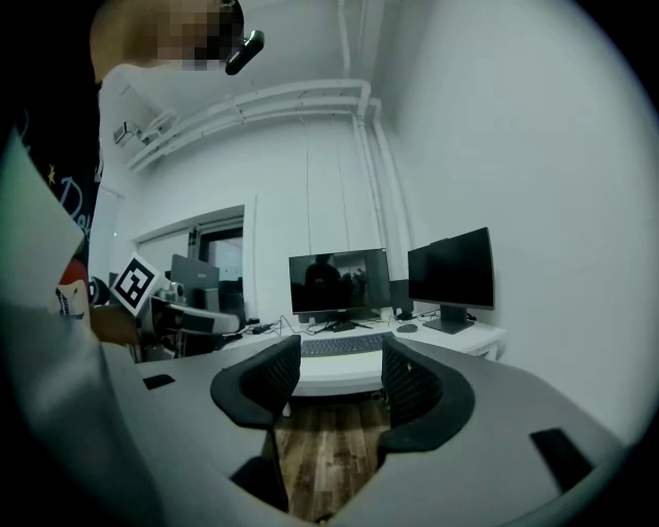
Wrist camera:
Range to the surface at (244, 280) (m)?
About 1.119 m
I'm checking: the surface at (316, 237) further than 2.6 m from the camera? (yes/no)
No
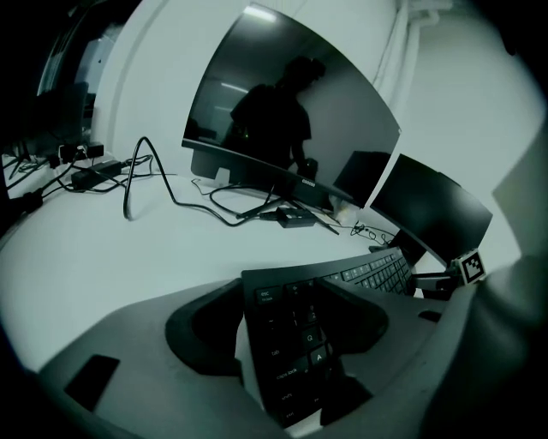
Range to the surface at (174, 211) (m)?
About 0.196 m
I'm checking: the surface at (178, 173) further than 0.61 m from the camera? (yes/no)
No
